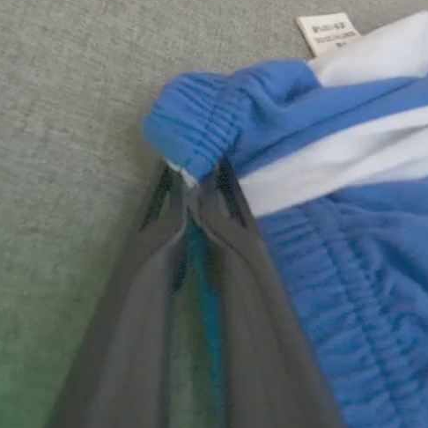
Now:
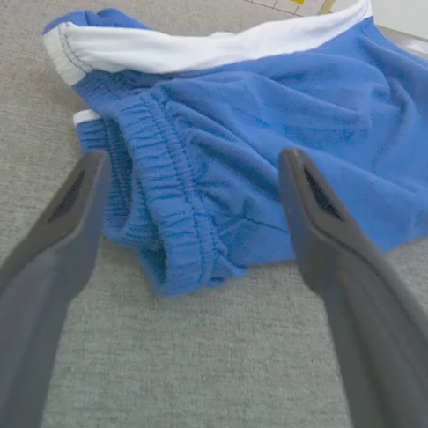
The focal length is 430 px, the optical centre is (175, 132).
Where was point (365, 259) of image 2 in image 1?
on the gripper
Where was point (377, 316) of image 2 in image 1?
on the gripper
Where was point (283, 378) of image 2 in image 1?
out of view
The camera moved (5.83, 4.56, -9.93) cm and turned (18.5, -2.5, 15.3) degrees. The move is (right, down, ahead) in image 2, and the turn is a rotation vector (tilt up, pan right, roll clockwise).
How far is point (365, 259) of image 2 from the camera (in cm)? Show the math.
In image 1: it moves with the camera, so can't triangulate
Depth by eye ≈ 7.4 cm
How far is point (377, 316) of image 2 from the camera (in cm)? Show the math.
In image 1: it moves with the camera, so can't triangulate
Depth by eye ≈ 6.5 cm
